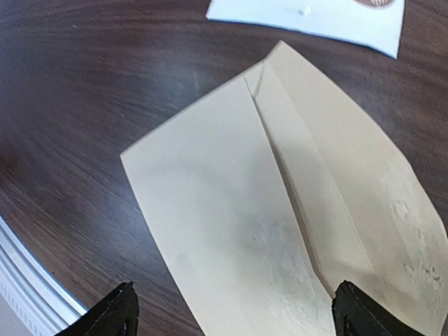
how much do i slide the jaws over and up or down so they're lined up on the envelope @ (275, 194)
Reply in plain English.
2.1 centimeters right and 1.6 centimeters up in the gripper's own frame.
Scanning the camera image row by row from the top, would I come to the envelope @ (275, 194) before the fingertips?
Yes.
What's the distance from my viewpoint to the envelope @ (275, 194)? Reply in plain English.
13.5 centimeters.
